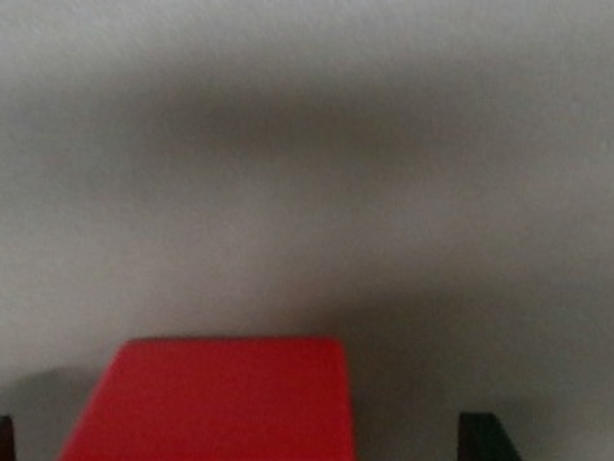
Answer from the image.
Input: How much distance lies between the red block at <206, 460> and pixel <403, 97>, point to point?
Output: About 76 millimetres
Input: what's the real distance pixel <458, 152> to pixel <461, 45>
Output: About 21 millimetres
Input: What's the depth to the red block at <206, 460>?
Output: About 126 millimetres
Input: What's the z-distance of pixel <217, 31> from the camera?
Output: About 144 millimetres
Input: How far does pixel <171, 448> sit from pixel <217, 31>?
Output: About 77 millimetres
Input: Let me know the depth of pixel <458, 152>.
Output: About 152 millimetres
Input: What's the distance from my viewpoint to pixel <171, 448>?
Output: About 130 millimetres
